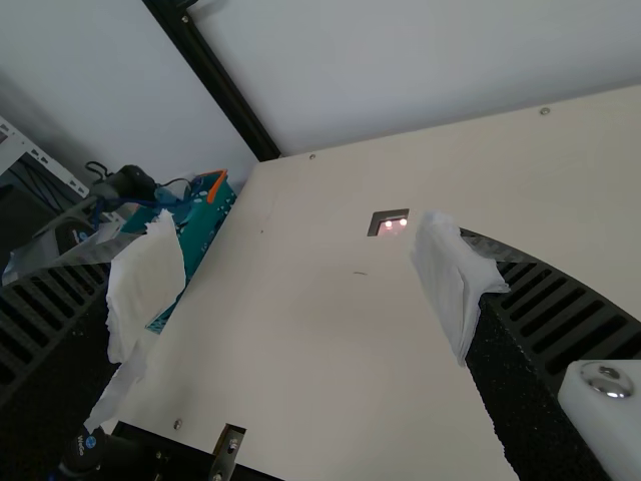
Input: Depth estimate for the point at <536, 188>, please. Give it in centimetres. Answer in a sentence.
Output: The depth is 52.9 centimeters.
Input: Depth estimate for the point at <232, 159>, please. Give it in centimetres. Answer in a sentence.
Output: The depth is 104.6 centimeters.
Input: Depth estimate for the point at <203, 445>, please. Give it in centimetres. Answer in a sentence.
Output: The depth is 52.4 centimeters.
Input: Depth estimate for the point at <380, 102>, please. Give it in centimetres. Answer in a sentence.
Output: The depth is 76.1 centimeters.
